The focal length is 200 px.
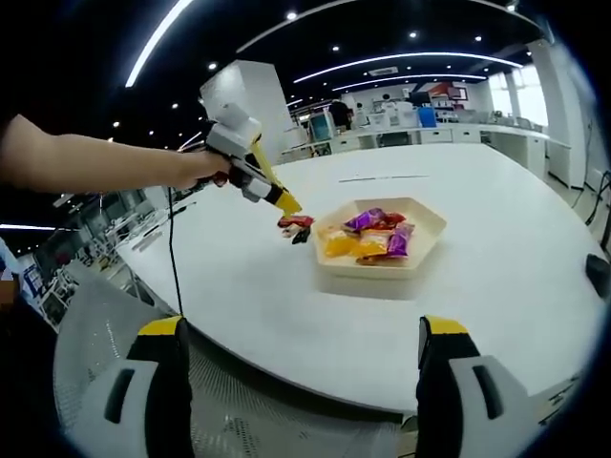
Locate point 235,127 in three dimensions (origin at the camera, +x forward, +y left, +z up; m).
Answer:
(0.237, 0.092, 0.142)

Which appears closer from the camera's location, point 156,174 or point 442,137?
point 156,174

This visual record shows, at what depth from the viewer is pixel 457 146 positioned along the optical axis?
73.0 cm

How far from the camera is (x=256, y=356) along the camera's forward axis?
18.5cm

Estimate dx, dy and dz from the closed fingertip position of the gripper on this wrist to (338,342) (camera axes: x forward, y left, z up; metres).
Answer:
(0.050, -0.024, -0.056)

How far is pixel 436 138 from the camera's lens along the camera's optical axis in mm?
1727

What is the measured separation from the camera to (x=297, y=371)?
0.16 meters

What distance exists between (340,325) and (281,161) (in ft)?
10.41

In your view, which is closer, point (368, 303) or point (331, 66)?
point (368, 303)

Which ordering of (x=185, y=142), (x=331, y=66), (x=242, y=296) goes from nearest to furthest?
(x=242, y=296)
(x=331, y=66)
(x=185, y=142)

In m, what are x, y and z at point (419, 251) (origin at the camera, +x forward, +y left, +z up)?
(0.245, -0.162, -0.028)

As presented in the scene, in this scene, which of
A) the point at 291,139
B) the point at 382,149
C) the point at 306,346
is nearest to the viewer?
the point at 306,346

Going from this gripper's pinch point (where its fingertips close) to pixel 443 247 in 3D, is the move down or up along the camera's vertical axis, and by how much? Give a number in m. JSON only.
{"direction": "up", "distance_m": 0.032}

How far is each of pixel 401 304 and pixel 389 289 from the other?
28 mm

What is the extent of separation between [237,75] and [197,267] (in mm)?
3237

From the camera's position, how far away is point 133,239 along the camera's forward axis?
96.6 cm

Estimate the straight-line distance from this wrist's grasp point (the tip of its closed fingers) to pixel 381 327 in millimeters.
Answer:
94

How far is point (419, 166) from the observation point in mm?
574

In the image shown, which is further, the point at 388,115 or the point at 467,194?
the point at 388,115

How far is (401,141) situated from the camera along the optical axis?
2.66 meters

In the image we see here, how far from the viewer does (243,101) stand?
8.346 feet

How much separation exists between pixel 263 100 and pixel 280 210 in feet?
10.15

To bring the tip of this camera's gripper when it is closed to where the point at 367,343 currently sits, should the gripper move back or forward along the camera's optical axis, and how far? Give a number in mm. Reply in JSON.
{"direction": "forward", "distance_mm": 38}

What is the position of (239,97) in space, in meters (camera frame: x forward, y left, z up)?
(2.522, 0.995, 2.094)

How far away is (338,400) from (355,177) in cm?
61.2

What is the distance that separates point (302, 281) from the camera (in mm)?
275

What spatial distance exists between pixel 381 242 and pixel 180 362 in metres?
0.24
